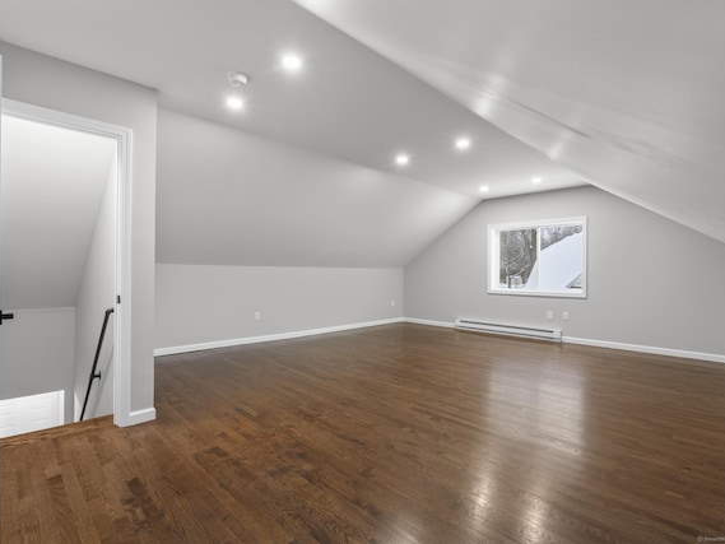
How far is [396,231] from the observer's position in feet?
22.6

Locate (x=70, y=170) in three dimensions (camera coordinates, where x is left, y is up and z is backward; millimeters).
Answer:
(2632, 919, -3323)

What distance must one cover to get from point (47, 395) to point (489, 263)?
7.51 m

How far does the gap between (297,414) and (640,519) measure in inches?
87.2

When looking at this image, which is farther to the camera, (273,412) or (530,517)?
(273,412)

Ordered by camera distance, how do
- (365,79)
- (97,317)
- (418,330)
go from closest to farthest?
(365,79) < (97,317) < (418,330)

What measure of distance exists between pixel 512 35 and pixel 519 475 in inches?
85.7

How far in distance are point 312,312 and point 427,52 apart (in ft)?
17.1

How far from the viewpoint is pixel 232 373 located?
414cm

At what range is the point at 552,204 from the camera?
634 cm

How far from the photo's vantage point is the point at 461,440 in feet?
8.46

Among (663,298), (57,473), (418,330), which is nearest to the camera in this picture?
(57,473)

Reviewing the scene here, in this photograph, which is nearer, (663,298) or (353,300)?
(663,298)

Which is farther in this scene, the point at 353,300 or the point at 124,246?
the point at 353,300

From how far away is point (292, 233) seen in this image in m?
5.56

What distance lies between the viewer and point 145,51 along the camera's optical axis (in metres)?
2.38

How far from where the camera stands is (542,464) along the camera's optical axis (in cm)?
227

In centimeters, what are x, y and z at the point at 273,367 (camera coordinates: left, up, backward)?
(106, -114, -442)

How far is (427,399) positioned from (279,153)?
305cm

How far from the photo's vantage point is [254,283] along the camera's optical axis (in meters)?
5.86

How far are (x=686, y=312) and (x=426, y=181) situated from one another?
3.96m

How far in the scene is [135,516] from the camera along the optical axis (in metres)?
1.74

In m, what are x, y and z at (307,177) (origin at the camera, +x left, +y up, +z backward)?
(0.70, 1.20, -4.76)
